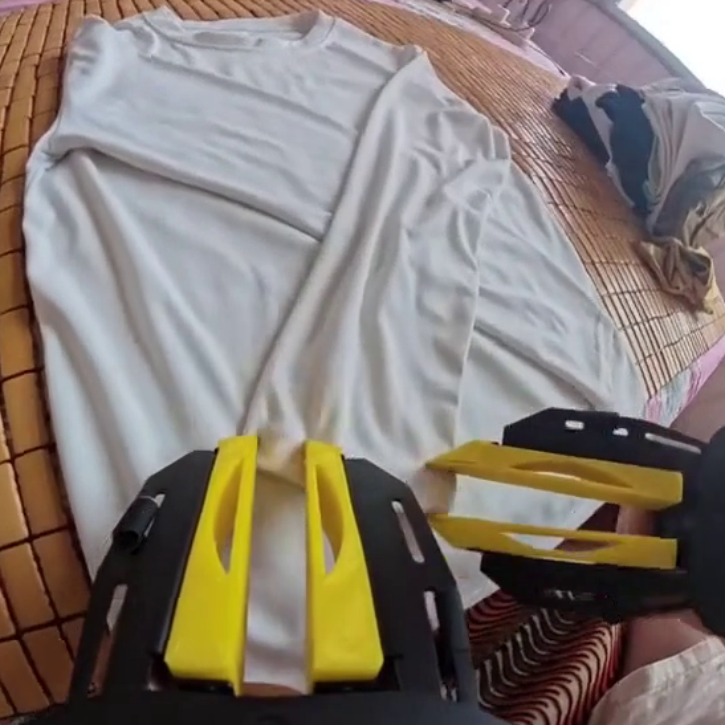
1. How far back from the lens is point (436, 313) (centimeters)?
Maybe 25.3 cm.
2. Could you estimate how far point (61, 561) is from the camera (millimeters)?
120 mm.
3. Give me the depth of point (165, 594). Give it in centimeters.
About 5.7 cm.
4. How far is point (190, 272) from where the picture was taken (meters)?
Depth: 0.195 m.
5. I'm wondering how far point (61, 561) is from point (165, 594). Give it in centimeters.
Around 12.8 cm.
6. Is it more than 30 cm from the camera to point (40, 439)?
no
